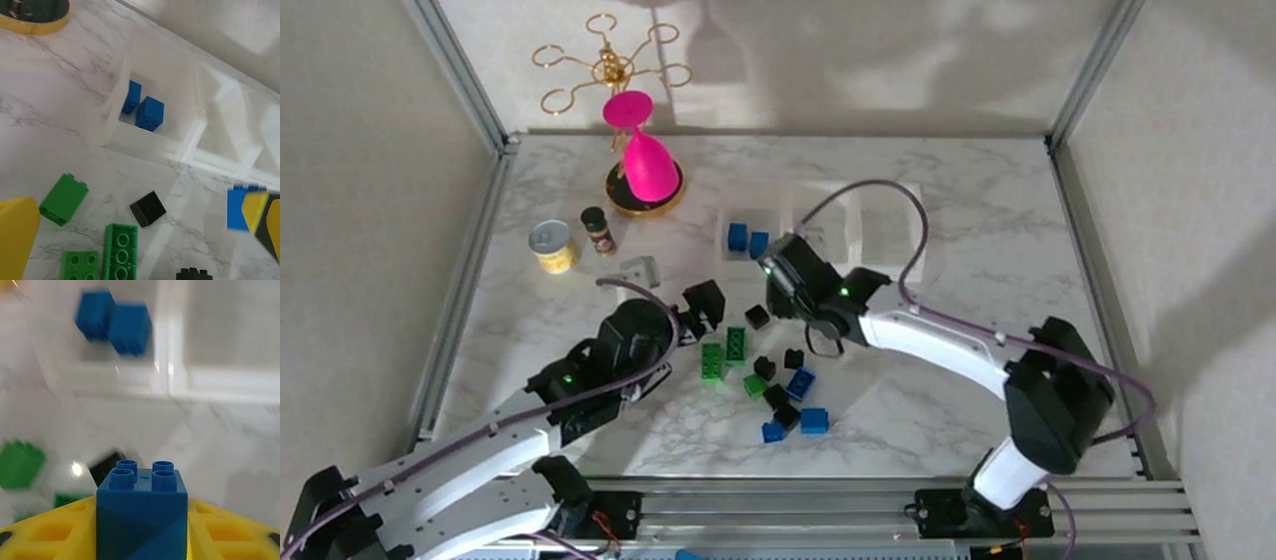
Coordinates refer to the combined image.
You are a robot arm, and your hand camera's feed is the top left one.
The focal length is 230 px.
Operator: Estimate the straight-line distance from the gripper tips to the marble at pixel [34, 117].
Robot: 23.9 cm
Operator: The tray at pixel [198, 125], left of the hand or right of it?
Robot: right
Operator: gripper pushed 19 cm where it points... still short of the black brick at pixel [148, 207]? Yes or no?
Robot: no
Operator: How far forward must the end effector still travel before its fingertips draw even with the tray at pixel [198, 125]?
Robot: 21.6 cm
